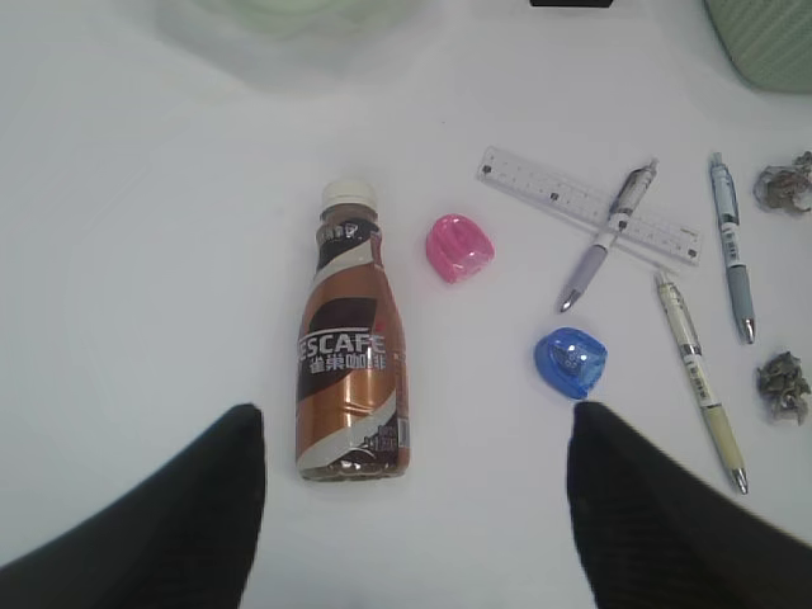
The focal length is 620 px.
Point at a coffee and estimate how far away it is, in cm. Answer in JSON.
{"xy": [352, 368], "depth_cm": 30.3}
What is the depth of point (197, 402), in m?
0.336
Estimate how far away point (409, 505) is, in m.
0.343
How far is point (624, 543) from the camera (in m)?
0.094
